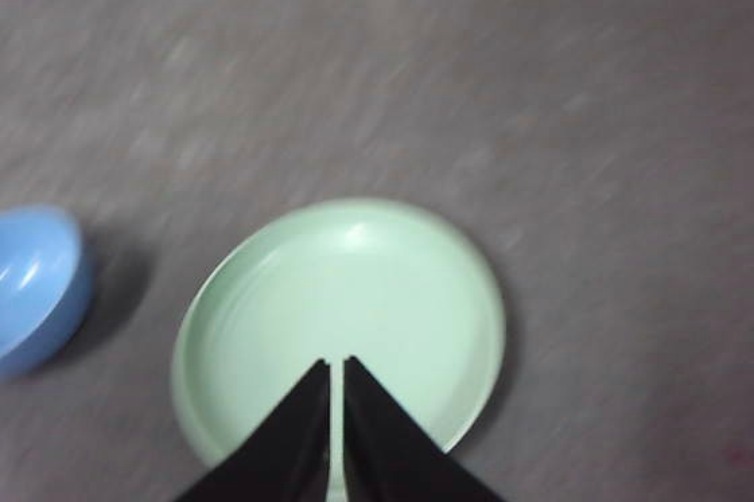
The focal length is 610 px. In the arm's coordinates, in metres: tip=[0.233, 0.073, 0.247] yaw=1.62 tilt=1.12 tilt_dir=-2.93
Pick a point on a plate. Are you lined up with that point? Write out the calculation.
Plate: pixel (345, 315)
Going straight down, the gripper lands: below the image
Offset right in the image ≈ -0.062 m
Offset up in the image ≈ 0.162 m
Image right, in the arm's axes = (cos(yaw), sin(yaw)) = (cos(1.62), sin(1.62)) = (-0.049, 0.999)
Image up, in the arm's axes = (-sin(yaw), cos(yaw)) = (-0.999, -0.049)
Move = offset right × image right + offset up × image up = -0.062 × (-0.049, 0.999) + 0.162 × (-0.999, -0.049) = (-0.159, -0.070) m
New position = tip + move = (0.233, 0.073) + (-0.159, -0.070) = (0.074, 0.003) m
Distance to move = √((-0.159)² + (-0.070)²) = 0.174 m
Lined up (within 0.02 m)? 0.174 ≥ 0.02, so no
